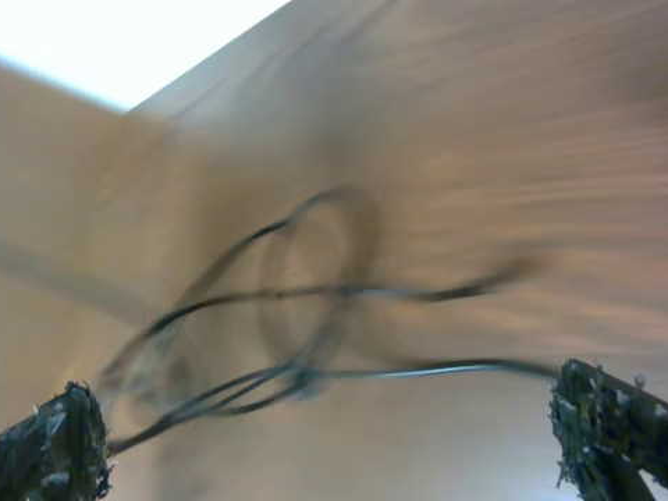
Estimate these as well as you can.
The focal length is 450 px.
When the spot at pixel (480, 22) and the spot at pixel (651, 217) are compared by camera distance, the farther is the spot at pixel (480, 22).
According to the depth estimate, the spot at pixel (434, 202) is 0.315 m from the camera.
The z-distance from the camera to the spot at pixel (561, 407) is 0.086 m.
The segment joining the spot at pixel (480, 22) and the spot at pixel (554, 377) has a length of 0.240 m.
